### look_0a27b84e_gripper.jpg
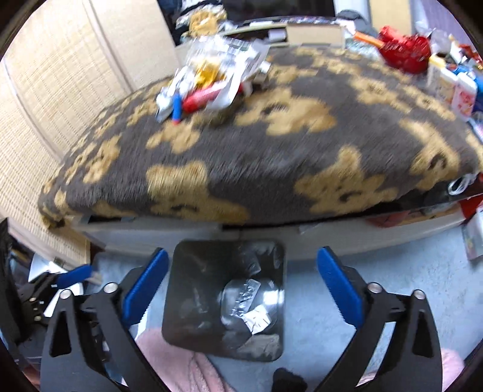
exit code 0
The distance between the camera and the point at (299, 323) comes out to 374 mm.
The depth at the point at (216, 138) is 197 mm.
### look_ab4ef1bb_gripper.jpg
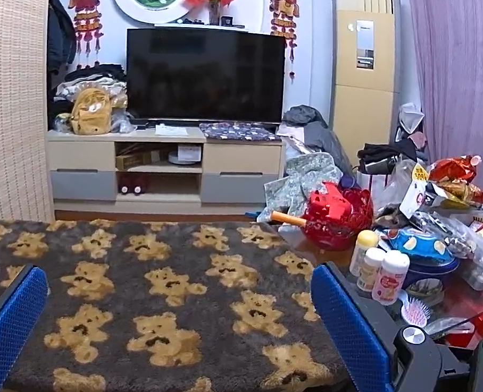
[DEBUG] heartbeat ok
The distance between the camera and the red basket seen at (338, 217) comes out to 805 mm.
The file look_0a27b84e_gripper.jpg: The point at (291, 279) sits 448 mm from the camera.
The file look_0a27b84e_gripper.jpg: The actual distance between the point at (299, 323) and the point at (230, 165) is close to 432 mm.
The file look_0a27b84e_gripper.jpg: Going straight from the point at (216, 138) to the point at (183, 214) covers 112 mm.
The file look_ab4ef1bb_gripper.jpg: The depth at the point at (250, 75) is 2144 mm.
